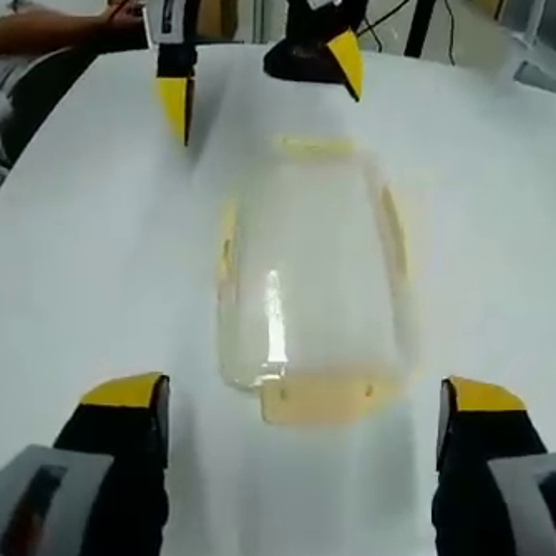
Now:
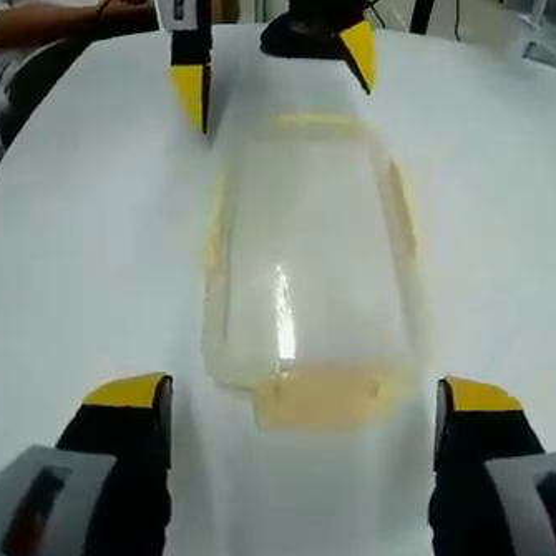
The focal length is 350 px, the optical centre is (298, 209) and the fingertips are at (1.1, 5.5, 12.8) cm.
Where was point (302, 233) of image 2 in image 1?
[299, 246]
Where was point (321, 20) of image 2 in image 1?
[316, 41]
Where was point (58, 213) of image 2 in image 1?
[69, 222]
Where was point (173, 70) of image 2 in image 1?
[159, 82]
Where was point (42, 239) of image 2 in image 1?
[53, 247]
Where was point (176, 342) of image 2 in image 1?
[180, 346]
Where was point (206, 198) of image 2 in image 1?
[205, 210]
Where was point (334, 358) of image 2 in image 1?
[331, 362]
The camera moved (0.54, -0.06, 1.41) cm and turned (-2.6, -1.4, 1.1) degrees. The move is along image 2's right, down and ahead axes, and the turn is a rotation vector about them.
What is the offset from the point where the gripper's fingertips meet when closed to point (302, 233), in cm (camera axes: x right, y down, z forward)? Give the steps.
Match in image 1: (299, 246)
Lens distortion: small
Corrected for the turn = (299, 246) rotated by (2.6, 1.4, -1.1) degrees = (308, 230)
Disparity in x = 308 - 302 = 6 px, too small to triangulate
Estimated depth ≈ 20.4 cm
Right of the camera = (x - centre x) × depth / focal length = (302 - 298) × 20.4 / 350 = 0.2 cm
Down from the camera = (y - centre y) × depth / focal length = (233 - 209) × 20.4 / 350 = 1.4 cm
Offset = (right, down, depth) - fingertips = (0.2, 1.4, 20.4) - (1.1, 5.5, 12.8) = (-0.9, -4.1, 7.6) cm
Between the fingers? no
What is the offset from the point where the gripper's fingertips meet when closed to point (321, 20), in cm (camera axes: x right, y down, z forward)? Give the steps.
Match in image 1: (316, 41)
Lens distortion: too large to triangulate
Estimated depth ≈ 19.4 cm
Right of the camera ≈ 1.4 cm
Down from the camera ≈ -11.7 cm
Offset = (right, down, depth) - fingertips = (1.4, -11.7, 19.4) - (1.1, 5.5, 12.8) = (0.3, -17.2, 6.6) cm
Between the fingers? no
